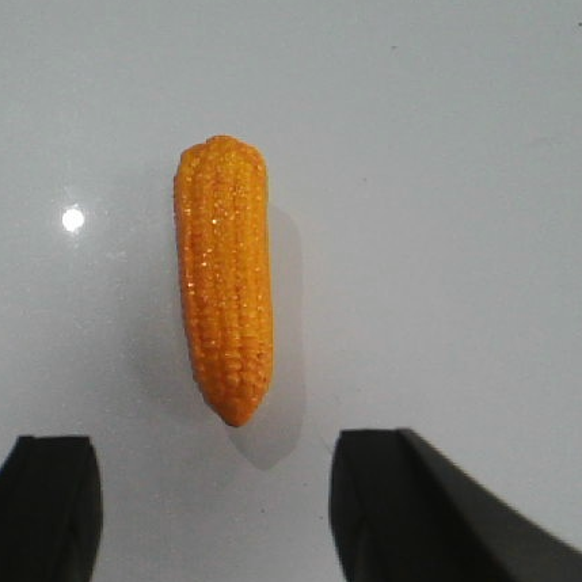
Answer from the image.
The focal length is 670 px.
Input: Tell me the actual length of the corn at pixel (220, 182). (Unit: meters) Number only.
Output: 0.135
Input: what depth is the corn at pixel (220, 182) at
(Unit: meters) Number only.
Output: 0.307
Input: I'm curious how wide the corn at pixel (220, 182) is. (Unit: meters) Number only.
Output: 0.040
